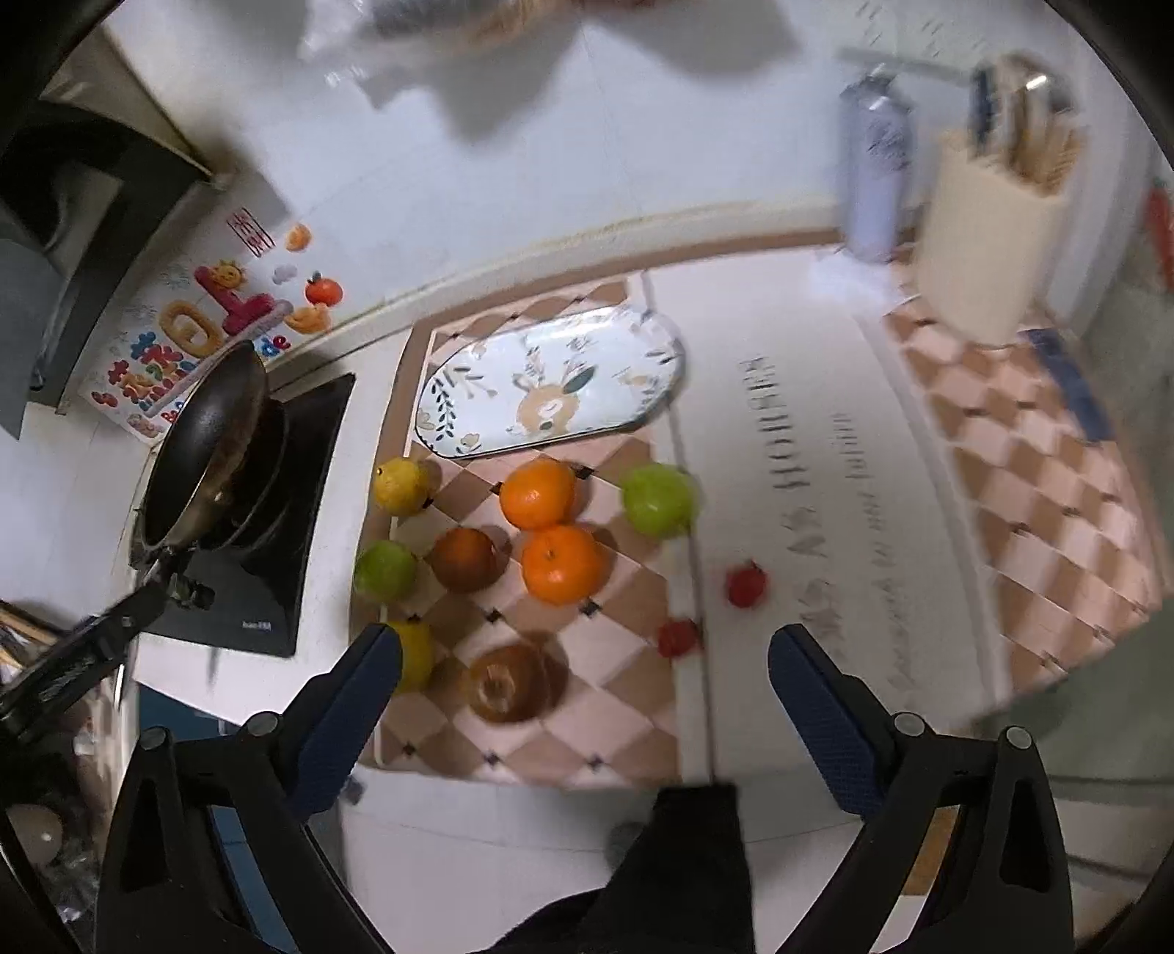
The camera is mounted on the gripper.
In pixel coordinates, is x of the green apple minus x of the yellow lemon-like fruit at (x=400, y=485) positive or negative?

positive

If paper is unrolled rightward across the image from beyond both, which of the yellow lemon-like fruit at (x=400, y=485) or the green apple vanishes under it second?

the green apple

